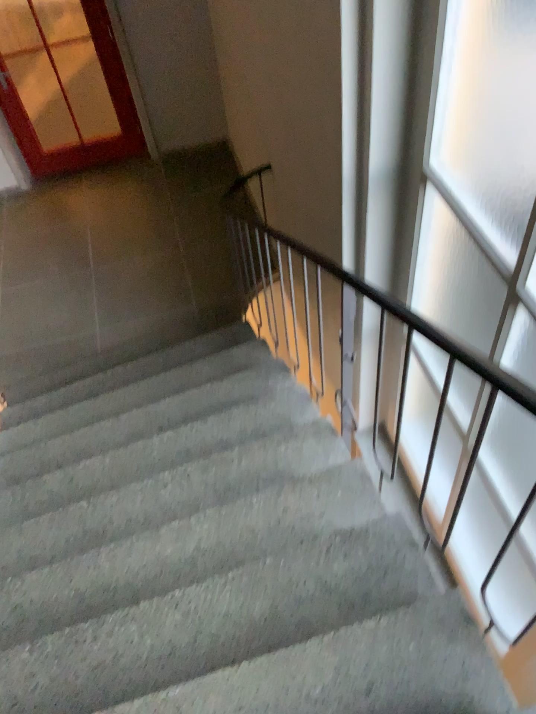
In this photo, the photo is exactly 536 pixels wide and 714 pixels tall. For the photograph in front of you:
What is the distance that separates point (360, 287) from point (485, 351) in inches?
24.8

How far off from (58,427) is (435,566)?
214cm

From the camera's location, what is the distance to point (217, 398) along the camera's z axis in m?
2.87

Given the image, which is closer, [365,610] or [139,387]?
[365,610]

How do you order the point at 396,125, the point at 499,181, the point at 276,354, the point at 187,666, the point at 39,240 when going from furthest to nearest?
the point at 39,240 → the point at 276,354 → the point at 396,125 → the point at 499,181 → the point at 187,666

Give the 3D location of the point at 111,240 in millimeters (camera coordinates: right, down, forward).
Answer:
(-1269, -899, 4848)

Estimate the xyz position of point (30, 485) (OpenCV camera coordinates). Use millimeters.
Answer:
(-1075, 619, 2699)

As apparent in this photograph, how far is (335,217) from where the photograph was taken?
2.68m

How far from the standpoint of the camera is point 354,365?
3029 millimetres

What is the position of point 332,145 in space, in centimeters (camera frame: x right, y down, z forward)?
(26, -83, 239)

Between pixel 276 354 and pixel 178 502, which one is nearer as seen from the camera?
pixel 178 502

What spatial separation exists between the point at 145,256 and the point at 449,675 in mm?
3839

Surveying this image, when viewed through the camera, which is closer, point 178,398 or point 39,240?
point 178,398

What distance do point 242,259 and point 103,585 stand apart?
2037 millimetres

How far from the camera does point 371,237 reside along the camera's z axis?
244 centimetres

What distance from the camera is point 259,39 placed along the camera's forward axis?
307 centimetres

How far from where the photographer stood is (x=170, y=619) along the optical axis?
5.90 feet

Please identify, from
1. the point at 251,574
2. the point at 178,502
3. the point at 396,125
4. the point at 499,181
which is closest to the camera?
the point at 499,181

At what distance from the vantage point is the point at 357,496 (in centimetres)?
209

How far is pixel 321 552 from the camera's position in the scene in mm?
1896

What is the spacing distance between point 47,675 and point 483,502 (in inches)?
60.6

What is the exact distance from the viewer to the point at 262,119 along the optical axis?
11.8ft

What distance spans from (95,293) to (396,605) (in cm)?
347
